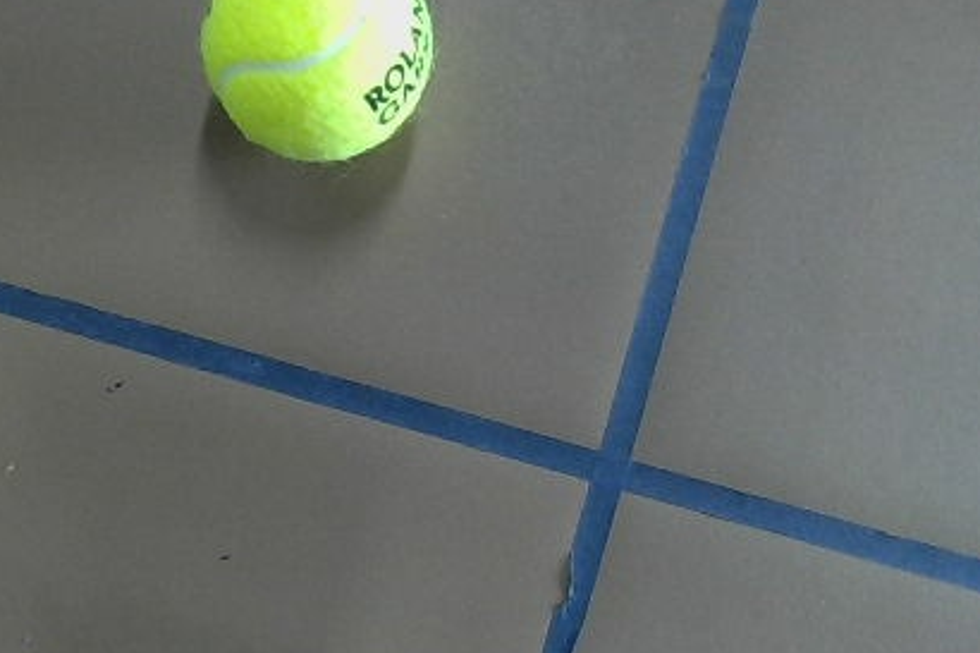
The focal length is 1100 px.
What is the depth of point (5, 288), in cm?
35.8
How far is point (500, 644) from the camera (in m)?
0.35
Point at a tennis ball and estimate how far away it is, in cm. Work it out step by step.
Position in the image: (314, 37)
Endpoints: (201, 39), (436, 39)
Size in the image = 436 − 201 = 235 px
Real size ≈ 6.6 cm
Distance = focal length × real size ÷ size in the image = 1100 × 6.6 ÷ 235 = 30.9 cm
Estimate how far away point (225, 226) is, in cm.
35.8
